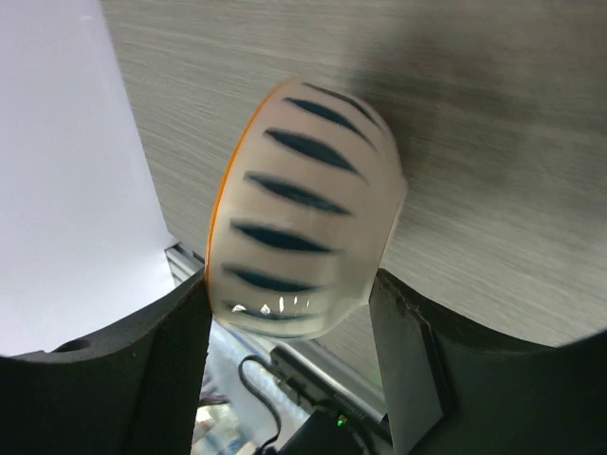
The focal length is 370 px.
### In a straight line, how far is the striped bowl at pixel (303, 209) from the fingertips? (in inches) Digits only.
1.6

